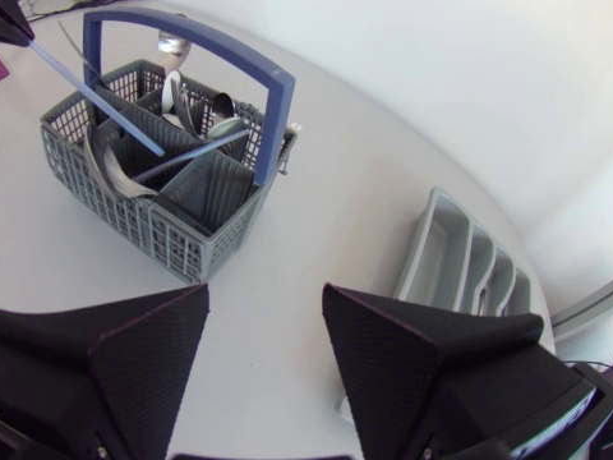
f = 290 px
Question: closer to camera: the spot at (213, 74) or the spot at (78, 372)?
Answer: The spot at (78, 372)

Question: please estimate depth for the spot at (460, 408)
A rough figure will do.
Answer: Roughly 0.04 m

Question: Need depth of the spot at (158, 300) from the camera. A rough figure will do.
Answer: Roughly 0.07 m

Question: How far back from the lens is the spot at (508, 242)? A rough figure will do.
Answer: Roughly 0.56 m

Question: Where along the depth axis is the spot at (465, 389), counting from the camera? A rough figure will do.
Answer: Roughly 0.05 m

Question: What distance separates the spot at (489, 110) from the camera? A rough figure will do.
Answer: Roughly 0.52 m

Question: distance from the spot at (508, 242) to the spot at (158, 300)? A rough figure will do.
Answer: Roughly 0.71 m

